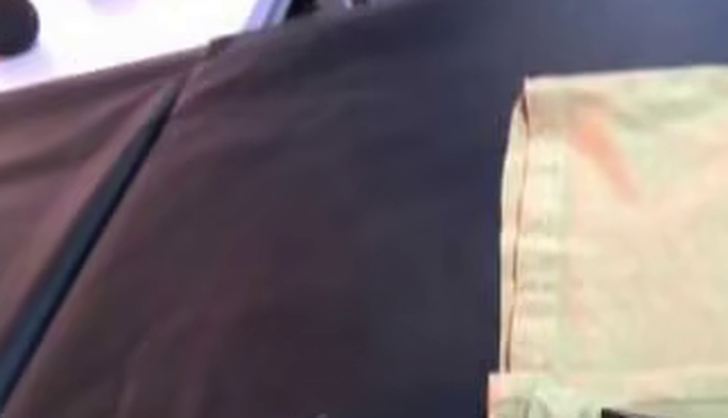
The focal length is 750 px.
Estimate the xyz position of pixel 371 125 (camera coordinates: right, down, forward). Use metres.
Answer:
(0.006, -0.050, 0.456)

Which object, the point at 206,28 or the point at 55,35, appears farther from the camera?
the point at 55,35

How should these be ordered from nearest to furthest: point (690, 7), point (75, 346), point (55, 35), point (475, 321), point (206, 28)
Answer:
point (475, 321) → point (75, 346) → point (690, 7) → point (206, 28) → point (55, 35)

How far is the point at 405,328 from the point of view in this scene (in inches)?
12.29

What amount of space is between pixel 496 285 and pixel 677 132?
0.128 meters

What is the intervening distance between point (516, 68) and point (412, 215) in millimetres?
143

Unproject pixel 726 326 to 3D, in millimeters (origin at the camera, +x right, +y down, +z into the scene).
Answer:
(134, 43, 260)

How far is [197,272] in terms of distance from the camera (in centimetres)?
38.6

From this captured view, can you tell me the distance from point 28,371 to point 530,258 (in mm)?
240

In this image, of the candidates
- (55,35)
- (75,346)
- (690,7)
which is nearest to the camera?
(75,346)

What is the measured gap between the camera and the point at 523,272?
316mm

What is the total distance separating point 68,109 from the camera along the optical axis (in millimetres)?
614

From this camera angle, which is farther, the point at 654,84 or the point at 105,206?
the point at 105,206

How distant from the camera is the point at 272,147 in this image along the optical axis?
1.534 feet

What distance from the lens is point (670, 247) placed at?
0.989 ft

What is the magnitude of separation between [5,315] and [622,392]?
1.038 ft

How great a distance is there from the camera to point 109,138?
0.550m

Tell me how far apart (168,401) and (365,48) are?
1.012ft

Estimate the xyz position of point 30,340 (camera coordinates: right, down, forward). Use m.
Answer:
(-0.164, 0.066, 0.383)

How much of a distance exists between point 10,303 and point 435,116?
10.03 inches

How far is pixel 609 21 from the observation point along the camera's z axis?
475 millimetres

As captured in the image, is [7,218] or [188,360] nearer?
[188,360]

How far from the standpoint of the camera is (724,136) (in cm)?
34.5
